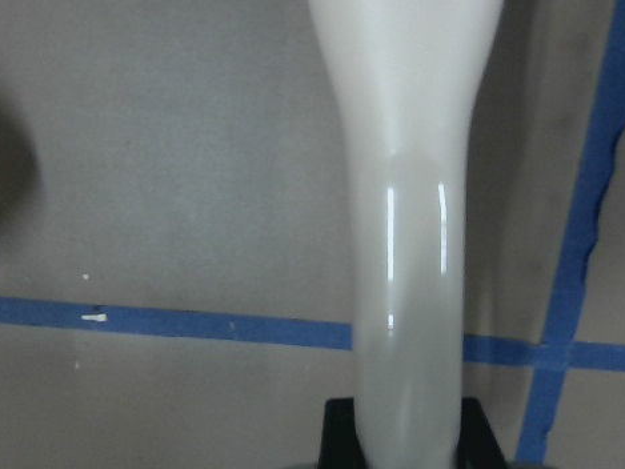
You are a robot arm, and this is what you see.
extra depth of the point at (467, 396) over the point at (16, 97):
26 mm.
nearer item, the point at (469, 369) vs the point at (380, 213):
The point at (380, 213).
true distance the point at (260, 381) to the point at (169, 325):
34 mm.
distance camera to the point at (161, 357):
203 mm.
Euclidean distance the point at (16, 97) to the point at (467, 396):
157 mm.
viewer distance to the point at (169, 325):
197 mm.
depth of the point at (260, 381):
203 mm.
